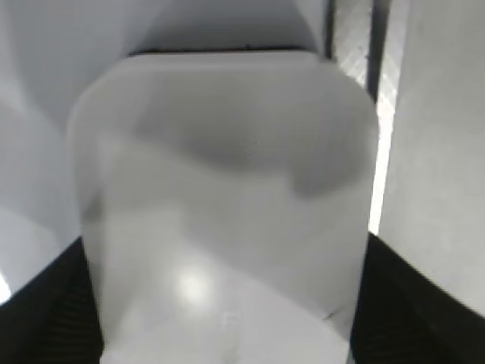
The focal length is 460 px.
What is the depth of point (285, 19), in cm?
10.7
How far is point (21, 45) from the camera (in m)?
0.107
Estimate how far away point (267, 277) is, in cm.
10.0
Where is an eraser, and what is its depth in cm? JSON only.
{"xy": [224, 225], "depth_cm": 9.4}
